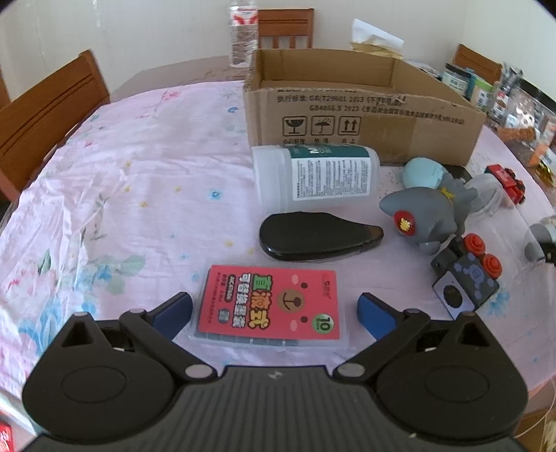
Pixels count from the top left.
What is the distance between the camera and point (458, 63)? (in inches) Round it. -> 38 in
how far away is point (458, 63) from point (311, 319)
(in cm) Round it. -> 168 cm
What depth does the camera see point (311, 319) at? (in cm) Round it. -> 14 cm
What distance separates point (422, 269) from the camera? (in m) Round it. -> 0.16 m
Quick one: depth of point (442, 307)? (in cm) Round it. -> 14 cm
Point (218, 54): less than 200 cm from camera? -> yes
